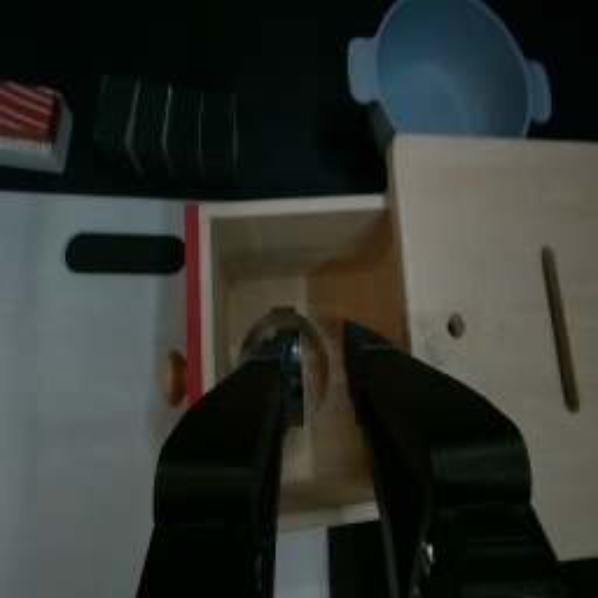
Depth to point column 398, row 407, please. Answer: 8.7 cm from the camera.
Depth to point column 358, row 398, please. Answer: 12.5 cm from the camera.
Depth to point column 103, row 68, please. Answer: 26.0 cm from the camera.
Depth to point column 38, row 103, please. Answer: 22.4 cm from the camera.
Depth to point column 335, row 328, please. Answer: 23.0 cm from the camera.
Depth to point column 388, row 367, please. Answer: 10.2 cm from the camera.
